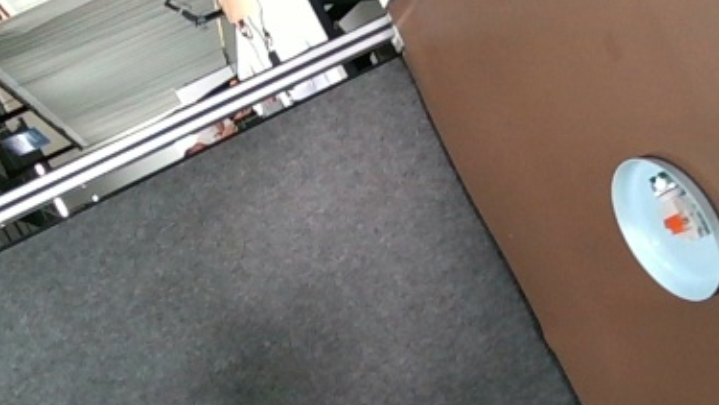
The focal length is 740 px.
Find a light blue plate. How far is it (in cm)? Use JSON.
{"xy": [687, 265], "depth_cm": 85.8}
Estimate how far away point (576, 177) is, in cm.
104.1
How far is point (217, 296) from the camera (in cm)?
141.9
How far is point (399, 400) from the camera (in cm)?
149.5
